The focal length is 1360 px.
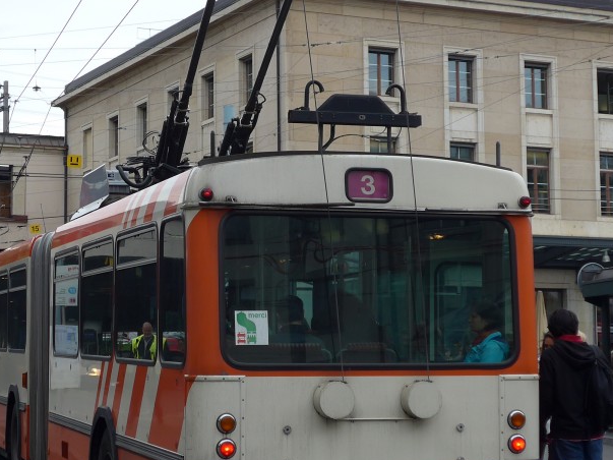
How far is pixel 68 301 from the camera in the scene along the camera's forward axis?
12.0 meters

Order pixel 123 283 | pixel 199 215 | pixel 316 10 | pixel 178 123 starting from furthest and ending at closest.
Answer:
pixel 316 10, pixel 178 123, pixel 123 283, pixel 199 215

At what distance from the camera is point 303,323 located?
833 cm

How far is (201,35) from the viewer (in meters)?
10.7

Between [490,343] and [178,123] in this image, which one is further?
[178,123]

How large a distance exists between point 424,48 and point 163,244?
36.3 metres

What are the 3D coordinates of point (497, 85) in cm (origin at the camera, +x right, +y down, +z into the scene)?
(630, -475, 4521)

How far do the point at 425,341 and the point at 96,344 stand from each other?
3.22 metres

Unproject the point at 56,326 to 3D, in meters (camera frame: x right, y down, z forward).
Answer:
(-2.31, 0.89, 12.48)

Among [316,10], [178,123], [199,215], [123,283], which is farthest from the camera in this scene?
[316,10]

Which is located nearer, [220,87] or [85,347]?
[85,347]

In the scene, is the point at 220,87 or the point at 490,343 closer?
the point at 490,343

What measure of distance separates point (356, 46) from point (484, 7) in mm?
4884

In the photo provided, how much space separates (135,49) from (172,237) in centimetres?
4556

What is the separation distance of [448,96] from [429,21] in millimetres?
2488

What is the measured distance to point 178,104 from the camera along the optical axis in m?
12.1

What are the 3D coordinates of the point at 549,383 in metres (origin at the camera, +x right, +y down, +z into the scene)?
(1.65, 1.04, 9.33)

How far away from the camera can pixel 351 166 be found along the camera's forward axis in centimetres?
861

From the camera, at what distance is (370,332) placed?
27.7ft

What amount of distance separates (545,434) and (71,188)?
52464 millimetres

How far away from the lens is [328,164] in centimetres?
859

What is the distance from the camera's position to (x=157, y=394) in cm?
878

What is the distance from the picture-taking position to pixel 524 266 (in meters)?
8.85
